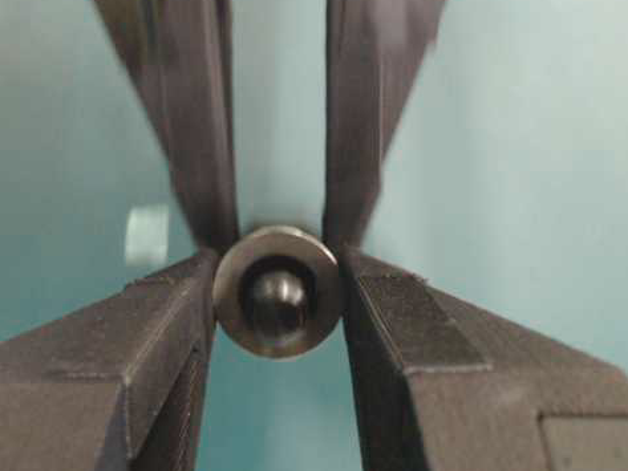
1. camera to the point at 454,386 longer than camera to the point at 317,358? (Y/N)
N
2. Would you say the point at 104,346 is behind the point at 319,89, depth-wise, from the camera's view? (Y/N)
N
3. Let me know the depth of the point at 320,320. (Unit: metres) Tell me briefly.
Approximately 0.158 meters.
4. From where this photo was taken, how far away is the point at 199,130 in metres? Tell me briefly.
About 0.129 meters from the camera.
